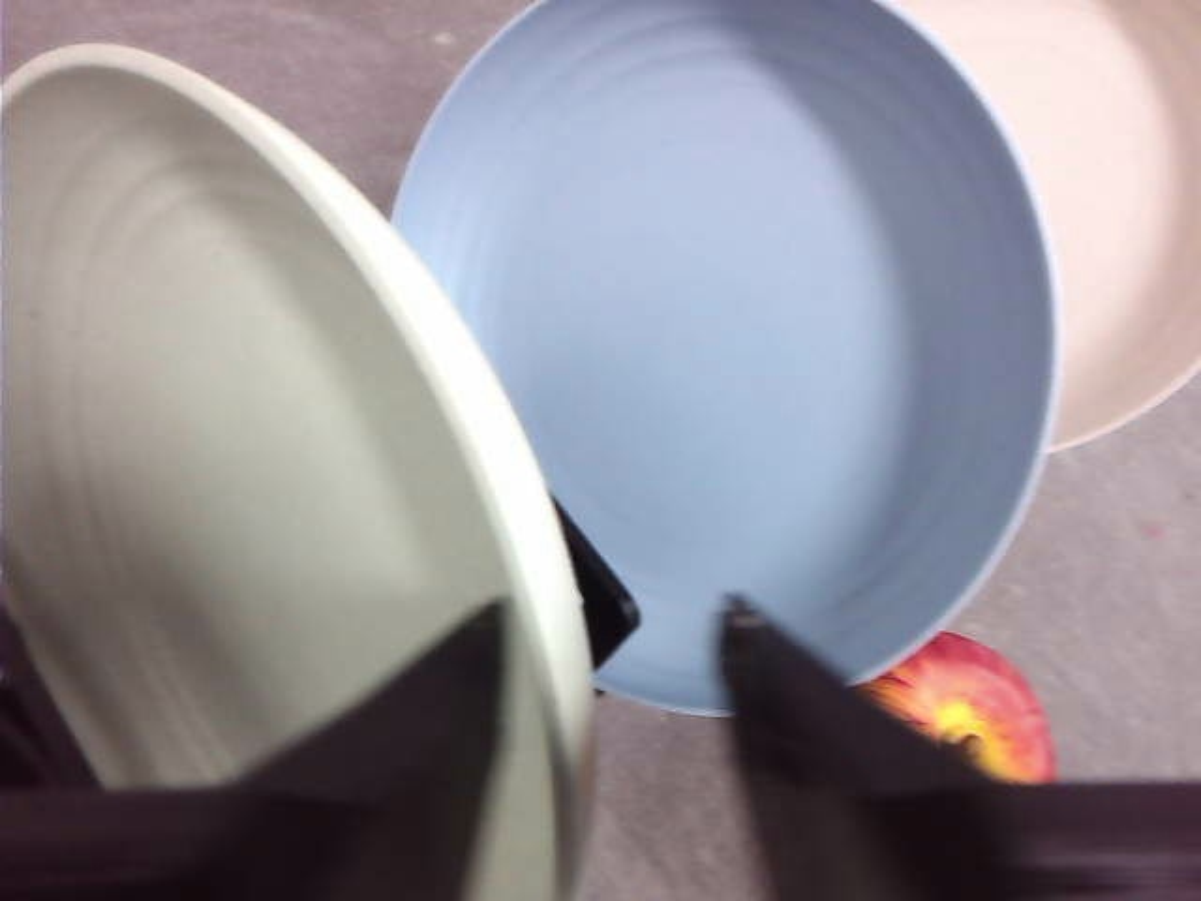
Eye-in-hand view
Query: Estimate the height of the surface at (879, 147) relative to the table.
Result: 0.165 m
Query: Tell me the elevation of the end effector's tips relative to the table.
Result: 0.160 m
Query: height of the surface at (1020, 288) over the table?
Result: 0.170 m
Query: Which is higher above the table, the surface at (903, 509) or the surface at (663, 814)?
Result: the surface at (903, 509)
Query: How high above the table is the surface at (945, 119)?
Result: 0.182 m
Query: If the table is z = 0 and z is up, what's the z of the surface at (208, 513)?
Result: 0.087 m
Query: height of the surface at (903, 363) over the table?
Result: 0.135 m
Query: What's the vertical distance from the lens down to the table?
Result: 0.284 m
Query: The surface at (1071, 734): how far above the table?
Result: 0.000 m
